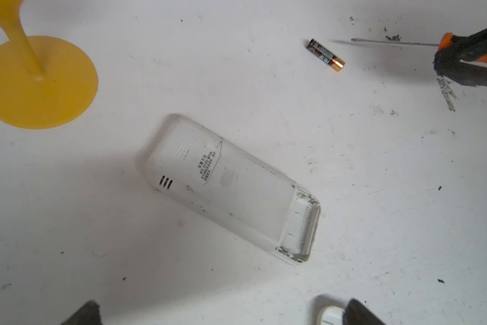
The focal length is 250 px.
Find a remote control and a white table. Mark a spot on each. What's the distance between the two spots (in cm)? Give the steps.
Remote control: at (232, 188), depth ≈ 17.9 cm
White table: at (251, 6), depth ≈ 27.2 cm
Offset across the image ≈ 17.7 cm
Depth offset = 27.2 - 17.9 = 9.3 cm
Straight-line distance = √(offset across the image² + depth offset²) = √(17.7² + 9.3²) = 20.0 cm
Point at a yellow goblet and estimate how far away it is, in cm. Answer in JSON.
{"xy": [38, 81], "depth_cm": 17.8}
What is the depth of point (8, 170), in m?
0.160
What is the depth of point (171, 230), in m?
0.174
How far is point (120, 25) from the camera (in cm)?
21.9
